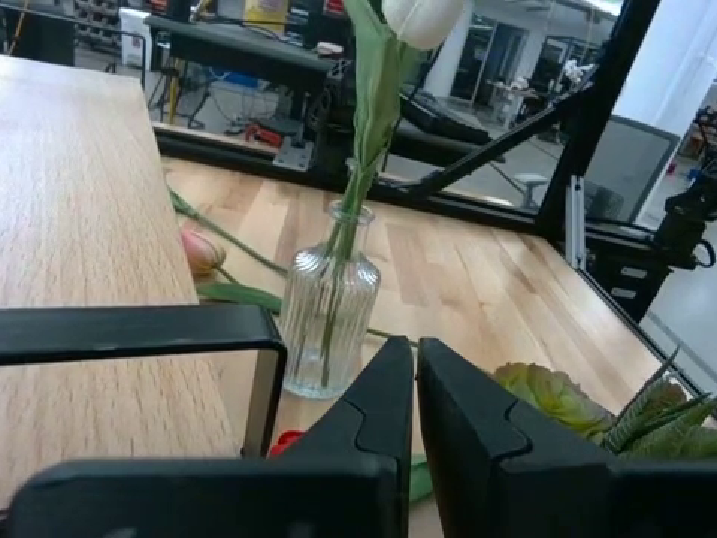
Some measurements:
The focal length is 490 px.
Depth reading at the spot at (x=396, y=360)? 91 millimeters
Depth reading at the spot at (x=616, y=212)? 842 millimeters
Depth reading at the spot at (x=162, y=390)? 105 millimeters
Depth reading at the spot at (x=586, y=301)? 639 millimeters
